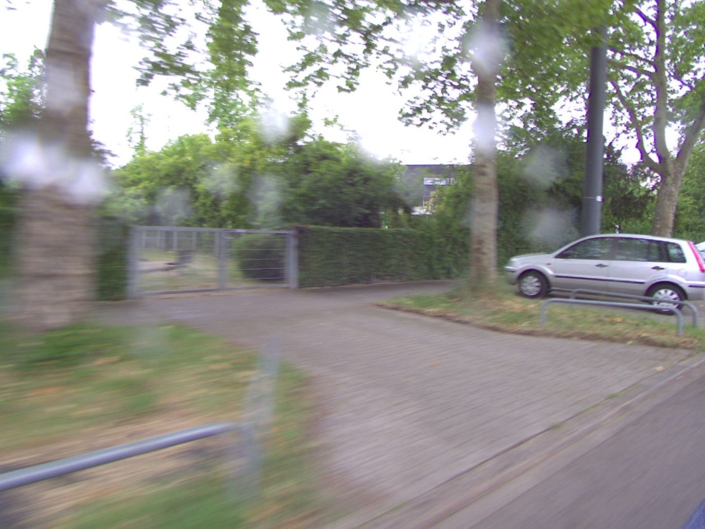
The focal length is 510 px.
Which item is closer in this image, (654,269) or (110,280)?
(110,280)

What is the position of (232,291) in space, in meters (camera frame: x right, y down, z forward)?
(-2.49, 0.54, 10.40)

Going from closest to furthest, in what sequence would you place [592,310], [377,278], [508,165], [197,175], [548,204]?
[592,310] → [377,278] → [508,165] → [548,204] → [197,175]

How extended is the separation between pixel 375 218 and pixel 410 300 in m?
7.08

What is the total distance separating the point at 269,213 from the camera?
48.0ft

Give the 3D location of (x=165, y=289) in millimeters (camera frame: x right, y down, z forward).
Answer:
(-3734, 482, 9957)

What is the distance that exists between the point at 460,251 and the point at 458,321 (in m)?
7.48

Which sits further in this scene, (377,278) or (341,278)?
(377,278)

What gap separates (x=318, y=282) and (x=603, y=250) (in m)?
6.14

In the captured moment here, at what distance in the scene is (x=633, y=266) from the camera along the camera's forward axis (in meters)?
10.9

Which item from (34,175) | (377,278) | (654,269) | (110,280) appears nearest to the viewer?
(34,175)

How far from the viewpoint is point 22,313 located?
175 inches

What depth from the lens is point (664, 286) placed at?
10634mm

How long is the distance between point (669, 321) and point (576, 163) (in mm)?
13526

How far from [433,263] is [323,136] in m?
7.34

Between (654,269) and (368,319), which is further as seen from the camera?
(654,269)

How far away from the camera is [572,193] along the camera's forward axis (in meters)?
20.5

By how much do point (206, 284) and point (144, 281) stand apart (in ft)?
4.36

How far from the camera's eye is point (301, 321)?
7.60 metres

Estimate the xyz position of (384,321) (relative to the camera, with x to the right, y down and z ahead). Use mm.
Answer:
(481, 835, 7848)

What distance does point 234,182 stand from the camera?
60.7 feet

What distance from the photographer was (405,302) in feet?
30.6

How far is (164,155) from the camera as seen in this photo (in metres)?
25.4
